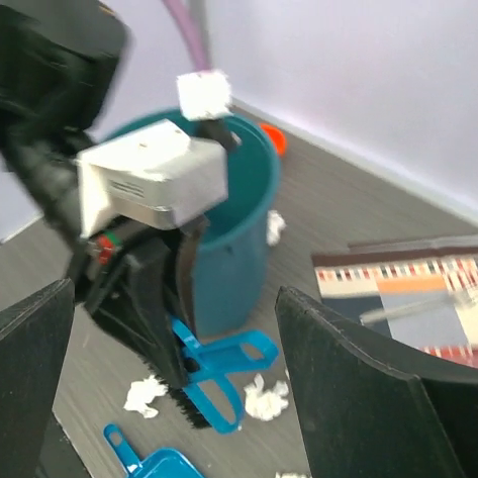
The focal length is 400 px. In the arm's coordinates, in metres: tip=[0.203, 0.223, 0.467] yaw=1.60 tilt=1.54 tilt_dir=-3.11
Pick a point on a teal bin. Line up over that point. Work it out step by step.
Teal bin: at (230, 270)
Where the gripper would land: (219, 411)
Offset right in the image: about 0.013 m
Offset up in the image: about 0.177 m
Image right, in the arm's axes = (cos(yaw), sin(yaw)) = (cos(1.60), sin(1.60)) = (-0.029, 1.000)
Image up, in the arm's axes = (-sin(yaw), cos(yaw)) = (-1.000, -0.029)
Move = offset right * image right + offset up * image up = 0.013 * (-0.029, 1.000) + 0.177 * (-1.000, -0.029) = (-0.177, 0.008) m
New position = tip + move = (0.203, 0.223) + (-0.177, 0.008) = (0.026, 0.231) m
Distance to move = sqrt((-0.177)^2 + 0.008^2) = 0.177 m
Lined up to begin with (within 0.02 m)? 0.177 >= 0.02, so no
